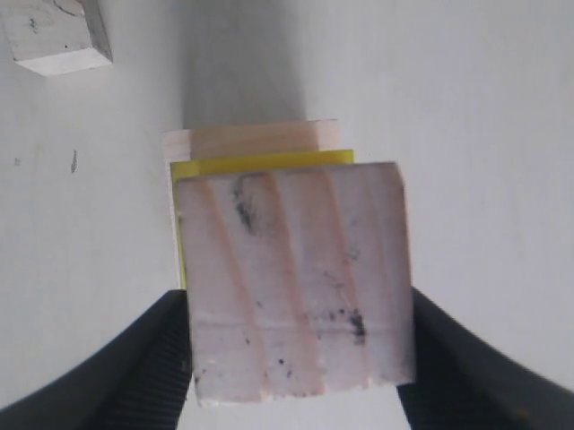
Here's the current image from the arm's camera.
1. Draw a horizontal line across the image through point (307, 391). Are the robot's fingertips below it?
no
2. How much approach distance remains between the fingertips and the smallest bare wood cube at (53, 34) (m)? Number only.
0.158
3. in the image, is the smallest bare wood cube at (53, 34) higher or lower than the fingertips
higher
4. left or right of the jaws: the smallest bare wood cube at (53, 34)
left
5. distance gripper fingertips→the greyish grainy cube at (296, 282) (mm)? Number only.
23
